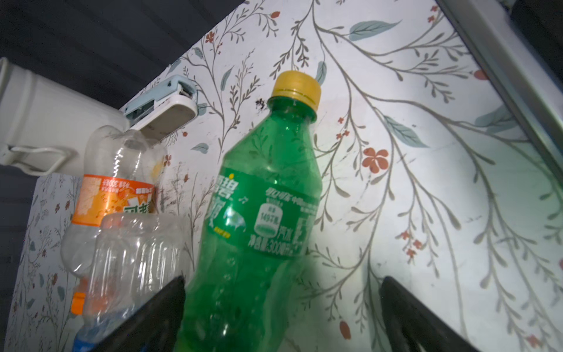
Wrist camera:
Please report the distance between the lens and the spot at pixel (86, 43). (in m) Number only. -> 0.276
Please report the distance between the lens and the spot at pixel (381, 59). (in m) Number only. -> 0.138
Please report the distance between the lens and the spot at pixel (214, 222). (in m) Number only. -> 0.097
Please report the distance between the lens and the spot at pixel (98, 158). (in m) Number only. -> 0.180
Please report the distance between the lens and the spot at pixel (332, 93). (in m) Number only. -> 0.150
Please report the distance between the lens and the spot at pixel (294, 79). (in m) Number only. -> 0.114
